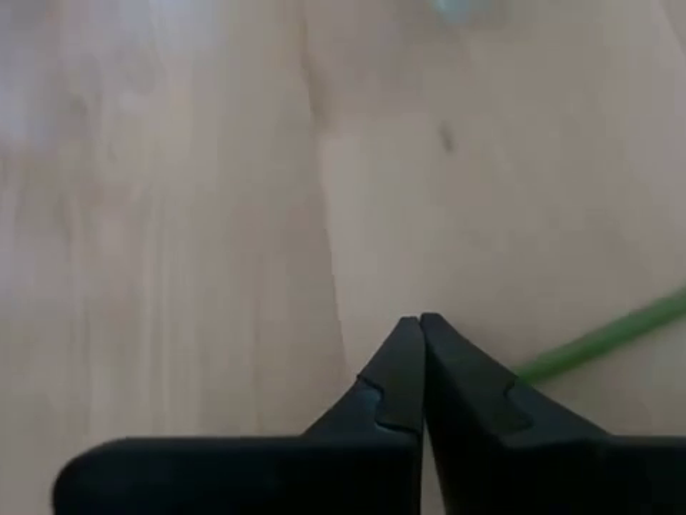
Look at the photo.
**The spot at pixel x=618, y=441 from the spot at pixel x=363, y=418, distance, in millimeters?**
approximately 34 mm

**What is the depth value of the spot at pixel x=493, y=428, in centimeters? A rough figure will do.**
approximately 6 cm

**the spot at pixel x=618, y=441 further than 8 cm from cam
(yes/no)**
no

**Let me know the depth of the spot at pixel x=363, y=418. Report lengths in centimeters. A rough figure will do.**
approximately 6 cm

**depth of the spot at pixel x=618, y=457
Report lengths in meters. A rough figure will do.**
approximately 0.03 m

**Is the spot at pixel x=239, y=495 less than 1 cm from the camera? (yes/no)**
no

